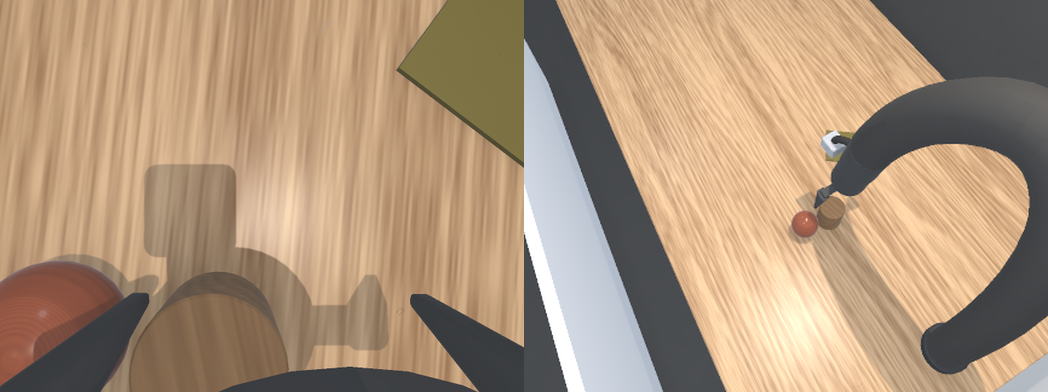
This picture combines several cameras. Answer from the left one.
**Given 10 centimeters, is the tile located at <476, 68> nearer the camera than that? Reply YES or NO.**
NO

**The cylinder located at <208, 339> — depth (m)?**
Roughly 0.130 meters.

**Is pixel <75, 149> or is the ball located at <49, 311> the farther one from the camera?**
Pixel <75, 149> lies farther out.

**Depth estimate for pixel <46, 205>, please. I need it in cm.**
Roughly 18.1 centimeters.

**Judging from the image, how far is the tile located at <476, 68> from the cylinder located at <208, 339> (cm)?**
Roughly 17.9 centimeters.

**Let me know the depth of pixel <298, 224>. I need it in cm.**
Its depth is about 18.8 centimeters.

